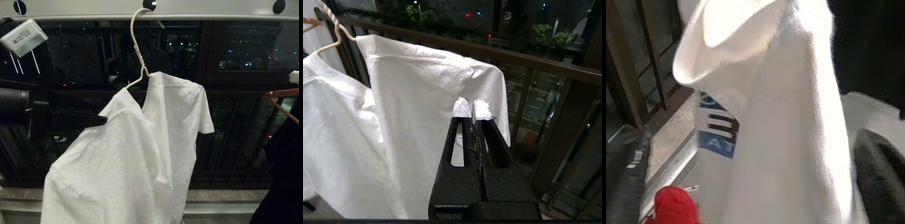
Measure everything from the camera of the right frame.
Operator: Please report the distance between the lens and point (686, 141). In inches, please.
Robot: 47 inches
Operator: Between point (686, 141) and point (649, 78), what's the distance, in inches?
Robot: 9 inches
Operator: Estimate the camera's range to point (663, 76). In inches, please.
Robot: 45 inches
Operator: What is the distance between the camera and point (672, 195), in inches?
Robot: 37 inches
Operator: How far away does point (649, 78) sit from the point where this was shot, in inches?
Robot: 43 inches
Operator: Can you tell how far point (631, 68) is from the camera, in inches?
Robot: 39 inches
